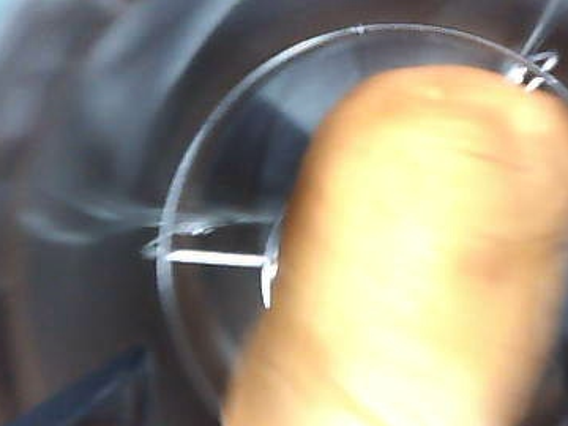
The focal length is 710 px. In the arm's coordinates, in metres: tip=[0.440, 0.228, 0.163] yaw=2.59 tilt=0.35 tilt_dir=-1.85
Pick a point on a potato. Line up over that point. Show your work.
Potato: at (415, 305)
Going straight down, the gripper lands at: (362, 368)
Gap right in the picture: about 0.009 m
Gap up in the picture: about 0.012 m
Picture right, in the arm's axes = (cos(yaw), sin(yaw)) = (cos(2.59), sin(2.59)) = (-0.852, 0.524)
Picture up, in the arm's axes = (-sin(yaw), cos(yaw)) = (-0.524, -0.852)
Move = gap right * picture right + gap up * picture up = 0.009 * (-0.852, 0.524) + 0.012 * (-0.524, -0.852) = (-0.014, -0.006) m
Goal = tip + move = (0.440, 0.228) + (-0.014, -0.006) = (0.426, 0.222) m
Length of the move = sqrt((-0.014)^2 + (-0.006)^2) = 0.015 m
Lined up already (within 0.02 m)? 0.015 < 0.02, so yes
